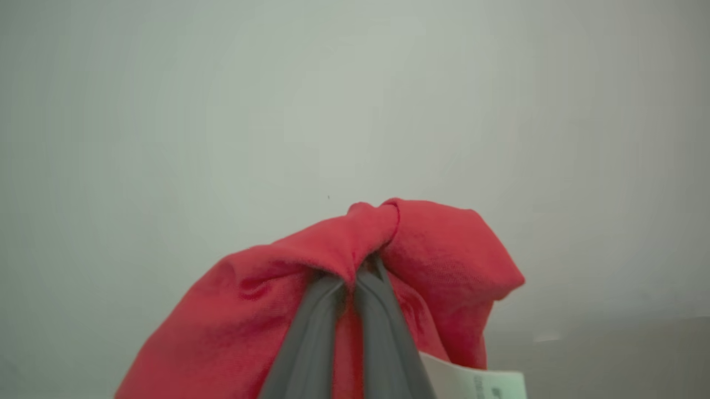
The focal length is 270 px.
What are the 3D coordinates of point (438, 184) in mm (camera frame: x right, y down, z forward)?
(192, -80, 613)

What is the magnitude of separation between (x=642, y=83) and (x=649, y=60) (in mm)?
52

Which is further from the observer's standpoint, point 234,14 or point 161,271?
point 161,271

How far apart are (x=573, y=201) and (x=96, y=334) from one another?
122.6 cm

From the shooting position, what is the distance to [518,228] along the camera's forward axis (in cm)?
62.9

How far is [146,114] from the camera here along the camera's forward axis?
580 millimetres

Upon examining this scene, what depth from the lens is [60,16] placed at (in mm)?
531

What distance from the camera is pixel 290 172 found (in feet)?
1.994

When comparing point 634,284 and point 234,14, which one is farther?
point 634,284

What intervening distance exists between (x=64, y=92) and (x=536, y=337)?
1.262 m

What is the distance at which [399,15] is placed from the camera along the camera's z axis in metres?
0.546

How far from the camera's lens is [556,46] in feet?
1.823

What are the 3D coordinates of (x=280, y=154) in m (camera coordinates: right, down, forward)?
(-0.162, -0.145, 0.600)

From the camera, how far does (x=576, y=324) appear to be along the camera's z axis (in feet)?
2.224

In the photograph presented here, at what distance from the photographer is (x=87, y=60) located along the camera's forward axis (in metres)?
0.553

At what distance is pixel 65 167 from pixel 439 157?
2.805ft
